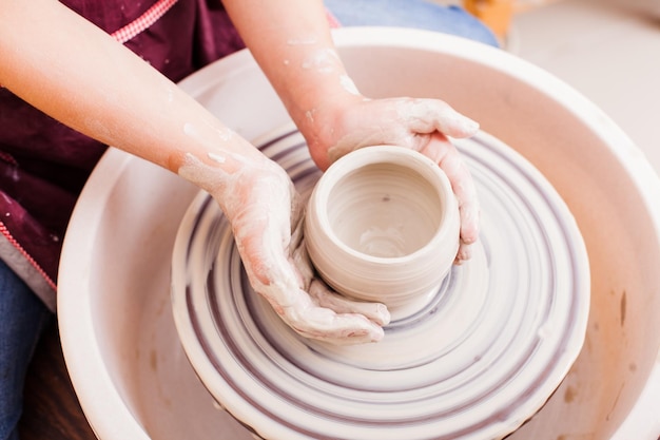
The real-world distance between the surface at 222,231 and the white clay vessel located at 383,226 is approximately 11.8 cm.
Measured from the camera, the surface at 411,112 is 69.0 cm away.
The distance of the surface at 162,96 from the surface at 520,212 is about 27.3 cm.
The white clay vessel located at 383,226 is at a depth of 71.3 cm.
The surface at 520,212 has a depth from the camera of 73.6 cm.
The camera is separated from the surface at 222,231 by 72.9 cm.
The depth at the surface at 162,96 is 67.6 cm.
